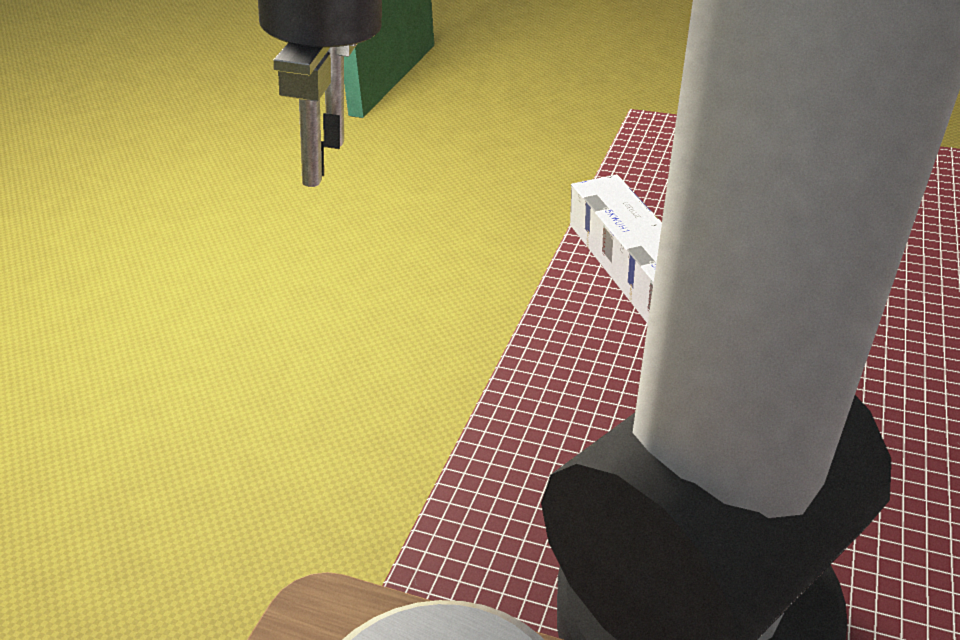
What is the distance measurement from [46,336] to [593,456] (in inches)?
83.18

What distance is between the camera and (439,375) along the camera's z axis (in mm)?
2058

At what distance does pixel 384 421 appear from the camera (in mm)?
1952

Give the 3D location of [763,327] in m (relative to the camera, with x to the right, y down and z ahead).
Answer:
(0.091, 0.002, 0.305)

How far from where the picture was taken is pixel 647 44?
3455mm

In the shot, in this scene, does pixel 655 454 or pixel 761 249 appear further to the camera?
pixel 655 454

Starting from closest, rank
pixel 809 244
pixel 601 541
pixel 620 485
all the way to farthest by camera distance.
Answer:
pixel 809 244
pixel 620 485
pixel 601 541

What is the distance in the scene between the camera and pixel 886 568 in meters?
0.502

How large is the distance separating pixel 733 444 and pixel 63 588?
1.600 metres

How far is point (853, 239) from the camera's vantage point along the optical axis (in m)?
0.282

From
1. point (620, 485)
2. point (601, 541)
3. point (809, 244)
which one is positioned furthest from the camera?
point (601, 541)

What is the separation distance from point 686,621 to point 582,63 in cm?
315.0

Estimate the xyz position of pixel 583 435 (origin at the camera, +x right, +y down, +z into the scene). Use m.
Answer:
(0.064, 0.072, 0.587)

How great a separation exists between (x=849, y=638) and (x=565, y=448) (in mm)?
188

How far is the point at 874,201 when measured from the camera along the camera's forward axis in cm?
27.5

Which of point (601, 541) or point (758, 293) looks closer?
point (758, 293)

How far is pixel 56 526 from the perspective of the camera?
5.779ft

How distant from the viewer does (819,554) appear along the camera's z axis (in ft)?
1.262

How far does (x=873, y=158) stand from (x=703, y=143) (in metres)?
0.048

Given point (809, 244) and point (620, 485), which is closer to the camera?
point (809, 244)

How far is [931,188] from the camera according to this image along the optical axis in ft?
2.634

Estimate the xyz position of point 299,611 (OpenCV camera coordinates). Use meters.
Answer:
(-0.072, 0.117, 0.379)

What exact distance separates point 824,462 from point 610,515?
0.085 m
